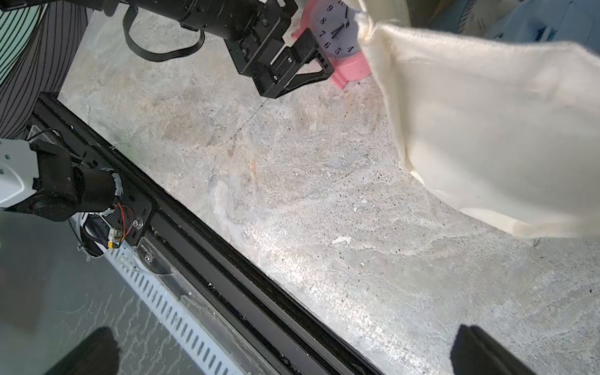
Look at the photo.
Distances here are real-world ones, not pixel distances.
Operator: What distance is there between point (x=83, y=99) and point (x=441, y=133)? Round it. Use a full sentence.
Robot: From point (x=83, y=99) to point (x=441, y=133) it is 65 centimeters.
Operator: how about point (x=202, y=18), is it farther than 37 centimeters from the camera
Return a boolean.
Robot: false
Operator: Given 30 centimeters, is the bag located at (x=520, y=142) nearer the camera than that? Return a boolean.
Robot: true
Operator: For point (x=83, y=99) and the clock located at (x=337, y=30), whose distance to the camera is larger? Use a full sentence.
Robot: Measured from the camera, the farther of point (x=83, y=99) and the clock located at (x=337, y=30) is point (x=83, y=99).
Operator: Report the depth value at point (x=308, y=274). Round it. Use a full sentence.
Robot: From the lens, point (x=308, y=274) is about 40 centimeters away.
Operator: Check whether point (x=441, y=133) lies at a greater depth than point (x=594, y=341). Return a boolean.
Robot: false
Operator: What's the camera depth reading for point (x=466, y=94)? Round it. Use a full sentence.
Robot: The estimated depth of point (x=466, y=94) from the camera is 13 centimeters.
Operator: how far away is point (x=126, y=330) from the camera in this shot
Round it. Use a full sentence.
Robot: From where the picture was taken, point (x=126, y=330) is about 50 centimeters away.
